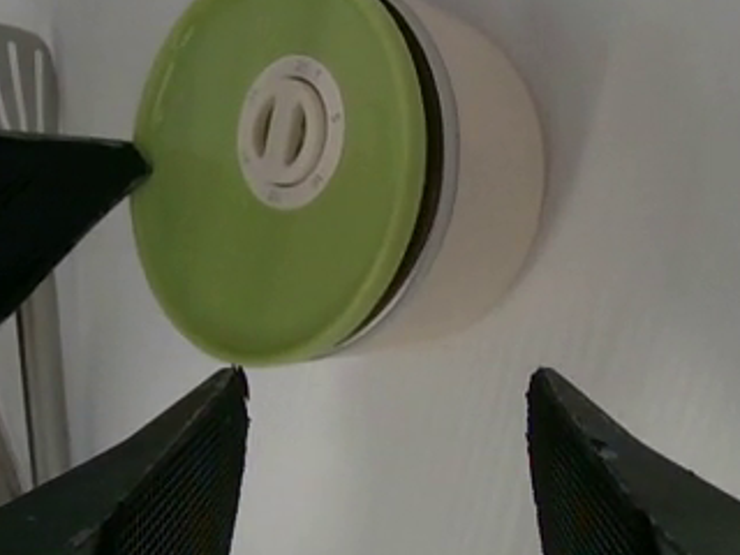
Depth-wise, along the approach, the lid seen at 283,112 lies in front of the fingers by 4.9 inches.
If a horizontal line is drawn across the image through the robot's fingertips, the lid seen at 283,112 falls above it.
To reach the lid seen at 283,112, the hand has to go left.
